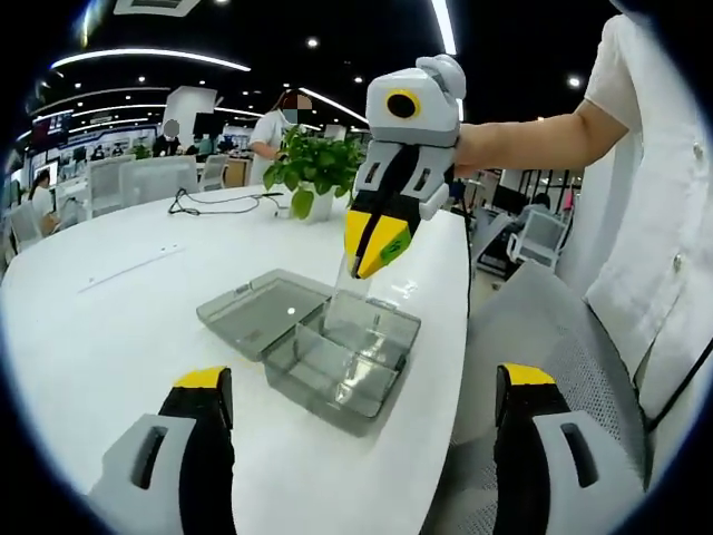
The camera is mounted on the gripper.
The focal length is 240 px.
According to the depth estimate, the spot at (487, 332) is 31.9 cm from the camera.
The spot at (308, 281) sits 34.6 cm from the camera.
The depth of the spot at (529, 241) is 189.0 cm.
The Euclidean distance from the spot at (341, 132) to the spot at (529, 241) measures 483.6 cm.
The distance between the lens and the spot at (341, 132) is 501.4 cm.
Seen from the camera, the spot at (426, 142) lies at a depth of 17.8 cm.
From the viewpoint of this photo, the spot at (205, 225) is 55.6 cm away.
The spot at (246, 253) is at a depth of 46.0 cm.
